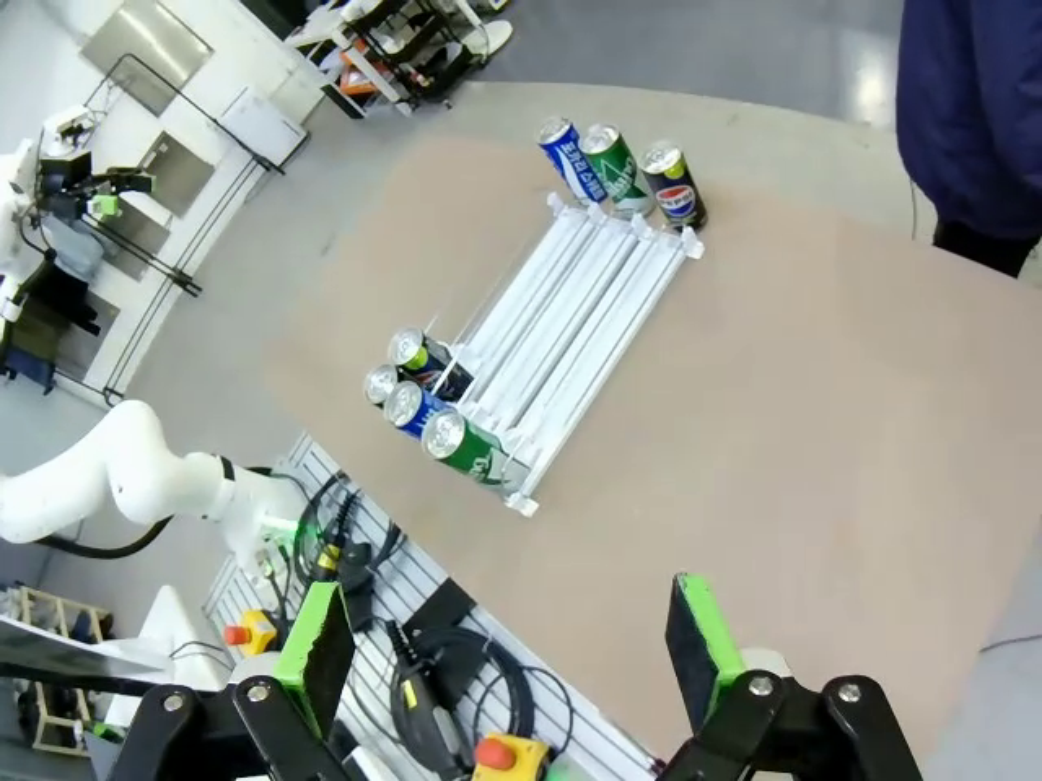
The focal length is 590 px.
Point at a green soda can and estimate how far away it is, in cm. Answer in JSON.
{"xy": [453, 440], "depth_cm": 56.8}
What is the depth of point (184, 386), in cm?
313.1
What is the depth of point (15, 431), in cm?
315.0
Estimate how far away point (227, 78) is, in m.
3.28
